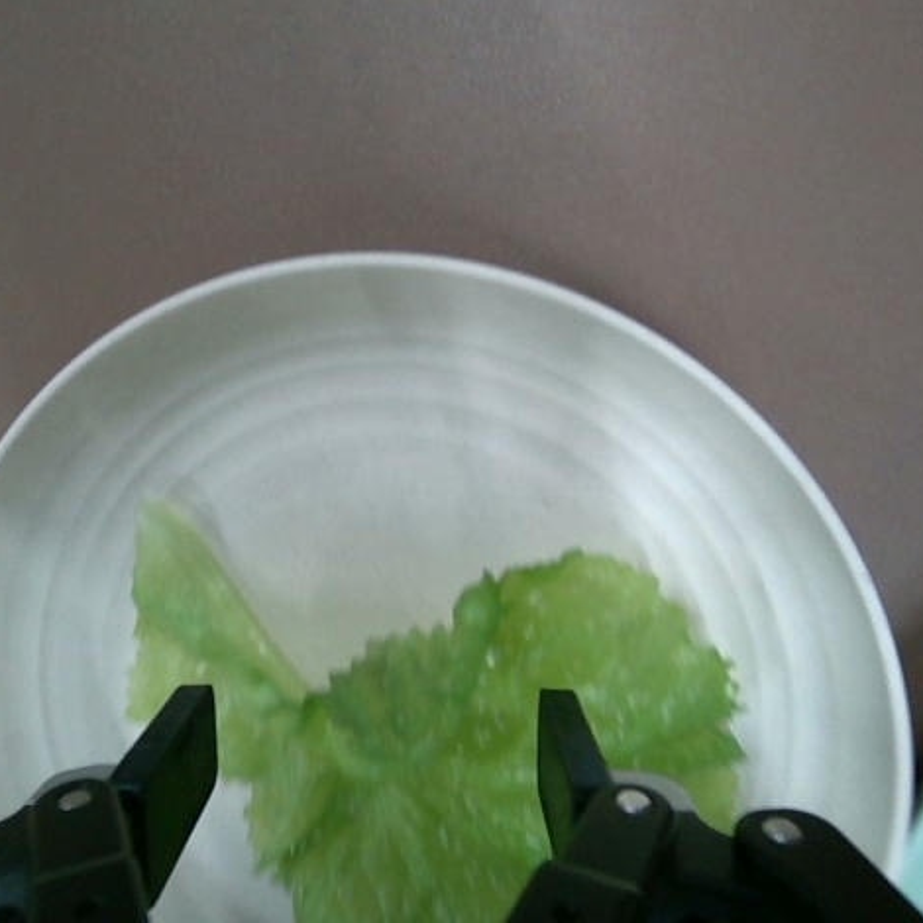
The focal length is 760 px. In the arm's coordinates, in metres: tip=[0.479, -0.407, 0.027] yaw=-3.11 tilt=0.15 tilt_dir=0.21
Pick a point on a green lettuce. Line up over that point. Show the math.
Green lettuce: pixel (456, 749)
Where the gripper would land: (387, 717)
Gap right in the image: about 0.016 m
Gap up in the image: about -0.007 m
Image right, in the arm's axes = (cos(yaw), sin(yaw)) = (cos(-3.11), sin(-3.11)) = (-1.000, -0.032)
Image up, in the arm's axes = (-sin(yaw), cos(yaw)) = (0.032, -1.000)
Move = gap right * image right + gap up * image up = 0.016 * (-1.000, -0.032) + (-0.007) * (0.032, -1.000) = (-0.016, 0.006) m
Target = tip + move = (0.479, -0.407) + (-0.016, 0.006) = (0.463, -0.401) m
Distance to move = sqrt((-0.016)^2 + 0.006^2) = 0.017 m
Lined up before the move (within 0.02 m)? 0.017 < 0.02, so yes
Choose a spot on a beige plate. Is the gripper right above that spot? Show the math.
Beige plate: pixel (380, 374)
Where the gripper would land: (387, 717)
Gap right in the image: about 0.000 m
Gap up in the image: about 0.080 m
Image right, in the arm's axes = (cos(yaw), sin(yaw)) = (cos(-3.11), sin(-3.11)) = (-1.000, -0.032)
Image up, in the arm's axes = (-sin(yaw), cos(yaw)) = (0.032, -1.000)
Move = gap right * image right + gap up * image up = 0.000 * (-1.000, -0.032) + 0.080 * (0.032, -1.000) = (0.003, -0.080) m
Target = tip + move = (0.479, -0.407) + (0.003, -0.080) = (0.482, -0.487) m
Distance to move = sqrt(0.003^2 + (-0.080)^2) = 0.080 m
Lined up (within 0.02 m)? 0.080 >= 0.02, so no
